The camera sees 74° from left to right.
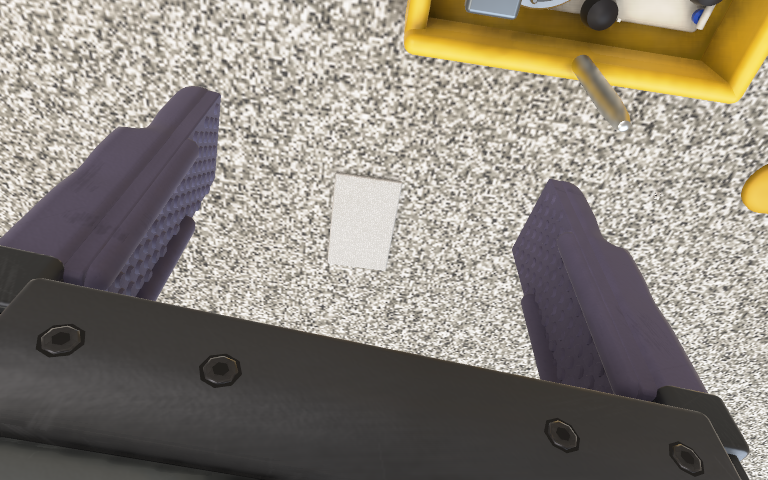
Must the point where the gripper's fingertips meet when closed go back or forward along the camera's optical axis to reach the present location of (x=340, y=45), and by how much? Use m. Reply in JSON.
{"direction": "forward", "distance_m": 0.489}

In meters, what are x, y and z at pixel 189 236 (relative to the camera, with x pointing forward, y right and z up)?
(0.127, -0.048, 0.001)

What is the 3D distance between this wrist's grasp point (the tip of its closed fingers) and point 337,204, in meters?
0.639

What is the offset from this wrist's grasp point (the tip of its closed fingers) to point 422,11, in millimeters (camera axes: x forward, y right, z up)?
(379, 41, 217)

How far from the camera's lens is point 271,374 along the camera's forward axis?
0.061 meters

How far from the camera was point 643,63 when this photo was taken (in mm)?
559

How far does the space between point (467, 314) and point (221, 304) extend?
452 millimetres

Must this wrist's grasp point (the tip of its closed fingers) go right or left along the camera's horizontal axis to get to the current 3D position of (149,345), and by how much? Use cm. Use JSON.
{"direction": "left", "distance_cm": 2.6}

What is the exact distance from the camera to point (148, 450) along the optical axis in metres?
0.051

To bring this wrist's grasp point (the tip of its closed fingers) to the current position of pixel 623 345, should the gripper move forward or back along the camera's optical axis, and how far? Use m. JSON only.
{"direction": "back", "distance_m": 0.053}

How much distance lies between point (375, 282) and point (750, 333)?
27.13 inches

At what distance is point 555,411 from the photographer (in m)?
0.068

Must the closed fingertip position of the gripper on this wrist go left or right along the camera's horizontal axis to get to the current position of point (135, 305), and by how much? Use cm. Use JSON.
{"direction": "left", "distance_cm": 3.0}

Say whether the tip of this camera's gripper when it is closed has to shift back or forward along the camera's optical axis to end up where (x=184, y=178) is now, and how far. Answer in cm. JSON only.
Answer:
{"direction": "back", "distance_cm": 3.1}

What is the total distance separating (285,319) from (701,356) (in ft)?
2.605

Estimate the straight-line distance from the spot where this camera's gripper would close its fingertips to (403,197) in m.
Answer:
0.631

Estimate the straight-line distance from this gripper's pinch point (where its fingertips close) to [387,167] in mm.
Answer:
603

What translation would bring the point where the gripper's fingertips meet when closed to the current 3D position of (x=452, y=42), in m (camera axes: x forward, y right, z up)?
(0.378, 0.072, 0.185)

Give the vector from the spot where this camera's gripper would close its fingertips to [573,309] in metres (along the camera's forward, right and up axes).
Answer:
(-0.034, 0.045, -0.034)

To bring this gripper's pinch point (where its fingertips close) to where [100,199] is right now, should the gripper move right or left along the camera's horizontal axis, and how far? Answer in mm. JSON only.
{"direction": "left", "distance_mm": 49}
